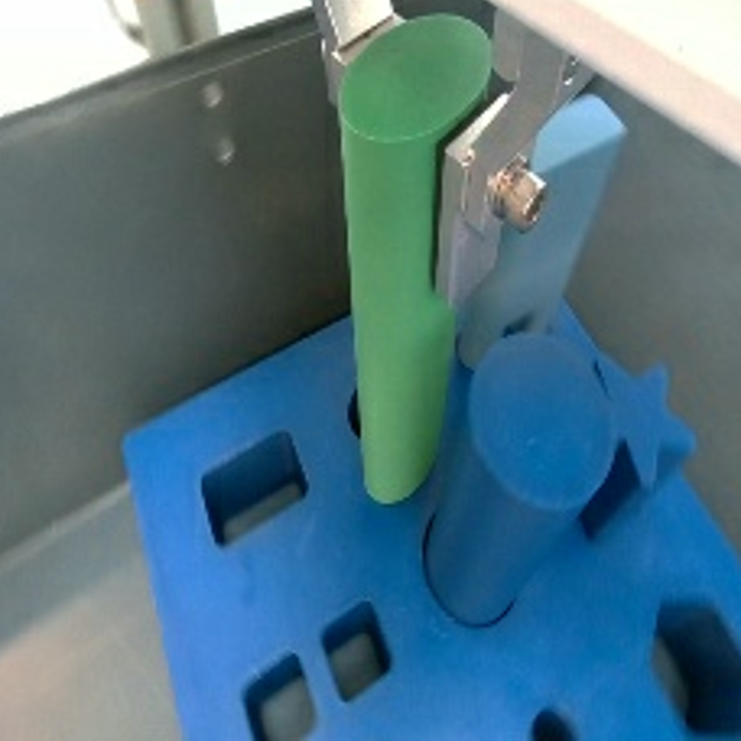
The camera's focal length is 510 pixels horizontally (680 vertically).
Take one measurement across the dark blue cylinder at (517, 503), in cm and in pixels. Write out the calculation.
Real span ≈ 9.8 cm
Edges: (484, 621), (564, 343)
Span in pixels = sqrt((564 - 484)^2 + (621 - 343)^2) = 289 px
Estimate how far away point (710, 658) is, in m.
0.23
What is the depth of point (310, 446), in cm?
23.8
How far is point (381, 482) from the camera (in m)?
0.22
